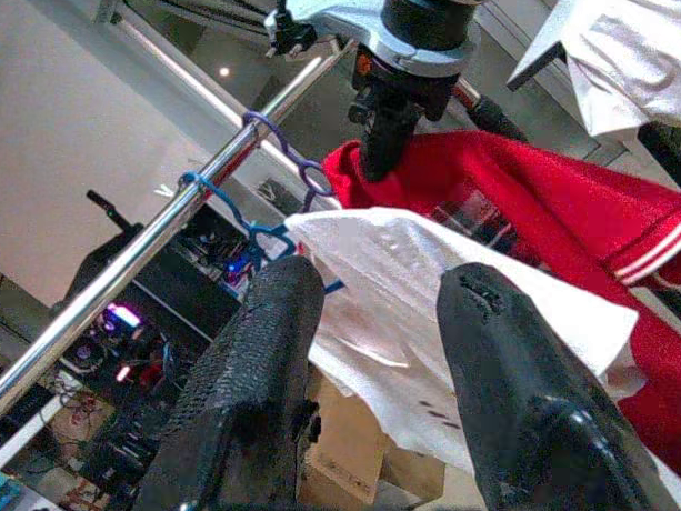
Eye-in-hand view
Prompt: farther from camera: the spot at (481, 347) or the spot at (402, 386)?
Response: The spot at (402, 386) is the farther one.

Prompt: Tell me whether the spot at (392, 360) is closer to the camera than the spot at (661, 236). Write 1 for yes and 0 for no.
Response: 0

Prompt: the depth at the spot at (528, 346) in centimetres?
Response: I'd estimate 6.8 centimetres.

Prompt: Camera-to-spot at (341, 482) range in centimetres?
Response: The depth is 103.7 centimetres.

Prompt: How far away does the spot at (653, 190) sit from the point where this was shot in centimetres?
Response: 27.2 centimetres or so.

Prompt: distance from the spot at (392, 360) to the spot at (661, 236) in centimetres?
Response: approx 23.1 centimetres

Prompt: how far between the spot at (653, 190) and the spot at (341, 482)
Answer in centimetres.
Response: They're about 97.1 centimetres apart.

